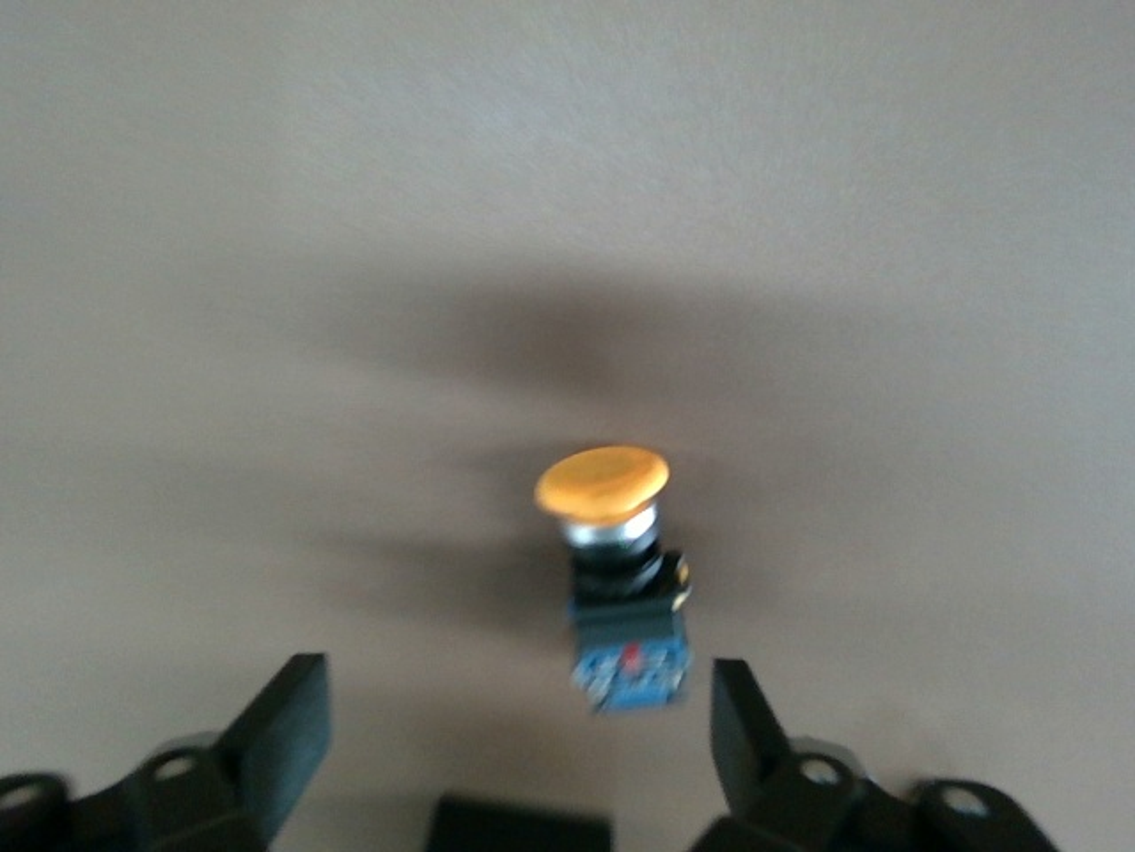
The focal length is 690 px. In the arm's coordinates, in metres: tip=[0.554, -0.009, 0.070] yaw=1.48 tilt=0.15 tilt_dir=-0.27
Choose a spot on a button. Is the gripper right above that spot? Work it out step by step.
Button: pixel (612, 568)
Spot straight below the gripper: (543, 549)
Offset right in the image ≈ 0.023 m
Offset up in the image ≈ 0.005 m (measured parallel to the ground, though from here the point appears below the landing spot)
Image right, in the arm's axes = (cos(yaw), sin(yaw)) = (cos(1.48), sin(1.48)) = (0.091, 0.996)
Image up, in the arm's axes = (-sin(yaw), cos(yaw)) = (-0.996, 0.091)
Move = offset right * image right + offset up * image up = 0.023 * (0.091, 0.996) + 0.005 * (-0.996, 0.091) = (-0.003, 0.023) m
Goal = tip + move = (0.554, -0.009) + (-0.003, 0.023) = (0.551, 0.014) m
Distance to move = sqrt((-0.003)^2 + 0.023^2) = 0.023 m
Lined up (within 0.02 m)? 0.023 >= 0.02, so no
